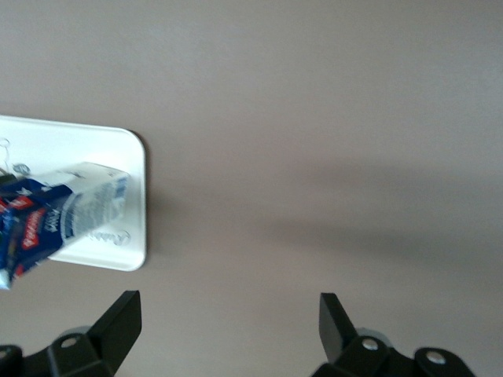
tool tip to the tray at (x=35, y=147) = 0.438 m
